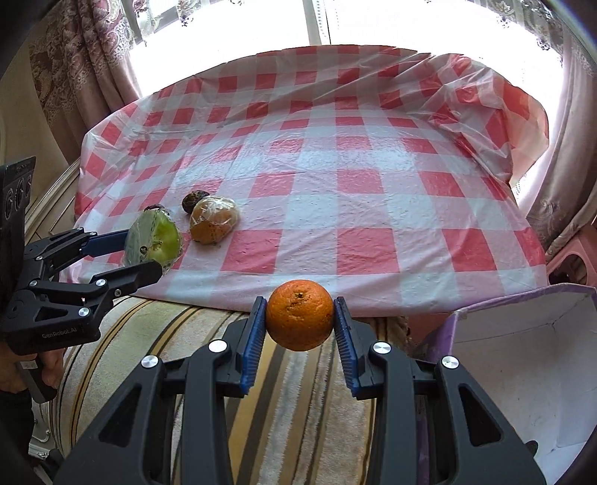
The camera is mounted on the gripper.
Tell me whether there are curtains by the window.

Yes, there are curtains by the window.

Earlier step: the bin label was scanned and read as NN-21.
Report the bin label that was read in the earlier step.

The bin label was read as NN-21.

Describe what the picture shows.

A black and blue gripper holds an orange in front of a red and white checkered cloth with a few other items on it, while a second gripper holds a green object wrapped in plastic at the left.

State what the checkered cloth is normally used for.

Covering a table

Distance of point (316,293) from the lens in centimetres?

about 11.0 cm

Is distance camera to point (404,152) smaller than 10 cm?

no

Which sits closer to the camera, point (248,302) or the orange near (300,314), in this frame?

the orange near (300,314)

